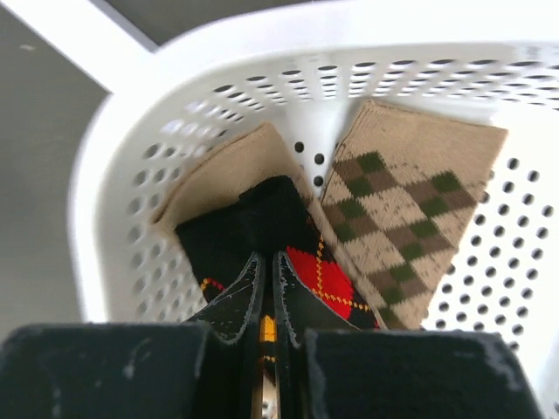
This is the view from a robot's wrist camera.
Prompt: Let me check the distance from the black-cuffed argyle sock at (262, 214) to pixel (516, 298).
Response: About 15.0 cm

Prompt: In terms of depth, which comes first from the camera: the black-cuffed argyle sock at (262, 214) or pixel (516, 298)?
Response: The black-cuffed argyle sock at (262, 214)

Prompt: Pixel (196, 374) and pixel (189, 136): which of them is farther from the lens?
Response: Pixel (189, 136)

Prompt: I need to know: is pixel (440, 137) over 30 cm from the camera? Yes or no?
Response: No

Prompt: please estimate depth for pixel (103, 30)
Response: About 16.0 cm

Prompt: In terms of distance to the camera, which is greater: pixel (139, 309) or pixel (332, 179)?
Response: Pixel (332, 179)

